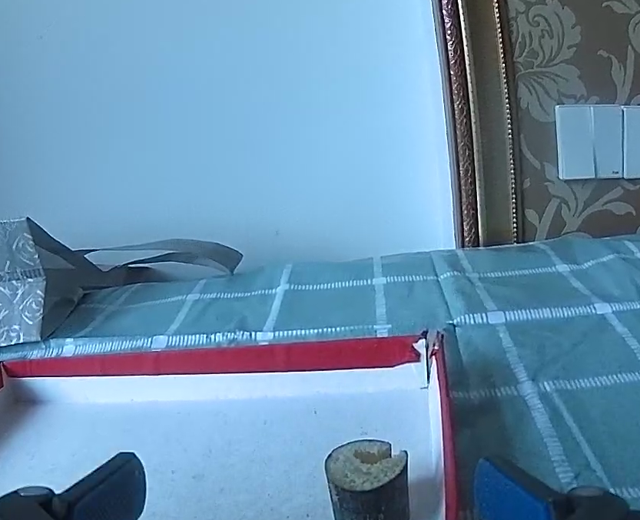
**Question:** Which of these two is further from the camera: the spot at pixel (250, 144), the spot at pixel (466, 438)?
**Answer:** The spot at pixel (250, 144)

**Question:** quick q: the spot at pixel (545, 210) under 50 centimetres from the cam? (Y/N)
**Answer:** N

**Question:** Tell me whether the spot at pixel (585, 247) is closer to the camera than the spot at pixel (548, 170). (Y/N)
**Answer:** Y

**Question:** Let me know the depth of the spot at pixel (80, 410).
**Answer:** ~35.7 centimetres

